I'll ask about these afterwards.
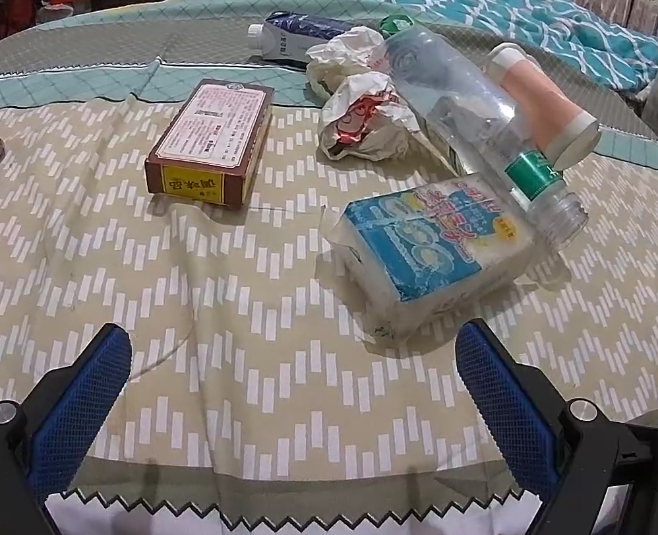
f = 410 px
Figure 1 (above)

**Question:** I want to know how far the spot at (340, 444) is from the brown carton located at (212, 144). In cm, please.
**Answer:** 17.9

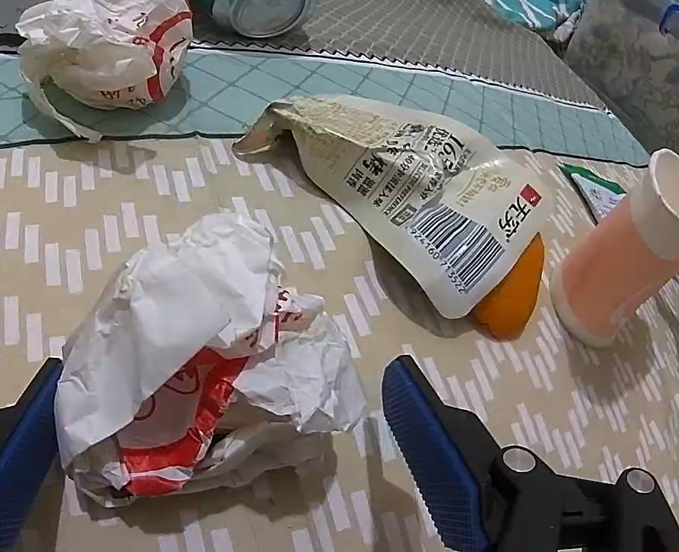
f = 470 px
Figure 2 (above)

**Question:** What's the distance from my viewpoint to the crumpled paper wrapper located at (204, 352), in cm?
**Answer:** 9.1

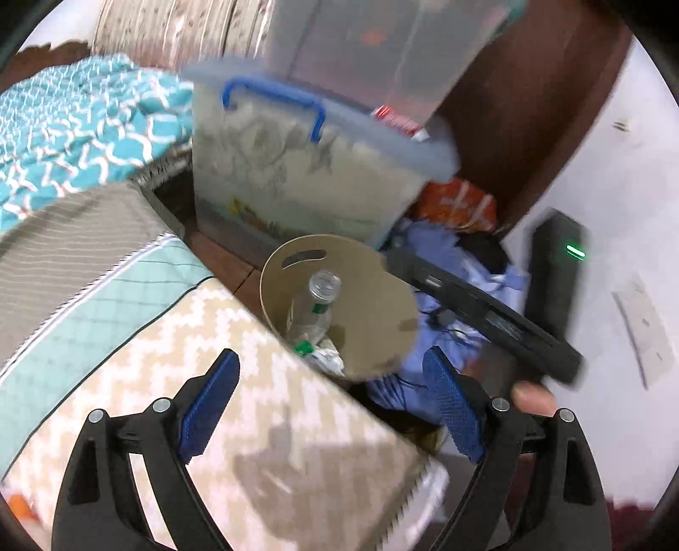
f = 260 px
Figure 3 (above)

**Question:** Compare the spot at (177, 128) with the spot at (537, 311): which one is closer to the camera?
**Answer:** spot at (537, 311)

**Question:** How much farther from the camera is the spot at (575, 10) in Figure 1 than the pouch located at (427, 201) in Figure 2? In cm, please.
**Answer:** 70.1

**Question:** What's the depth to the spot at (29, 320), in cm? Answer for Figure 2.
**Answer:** 11.7

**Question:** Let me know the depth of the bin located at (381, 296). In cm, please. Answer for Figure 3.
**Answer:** 41.0

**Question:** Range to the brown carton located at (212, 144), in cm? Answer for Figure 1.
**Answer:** 22.8

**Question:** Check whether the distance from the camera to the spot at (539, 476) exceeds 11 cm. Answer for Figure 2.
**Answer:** no

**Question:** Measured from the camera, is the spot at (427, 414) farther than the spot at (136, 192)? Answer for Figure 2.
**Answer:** no

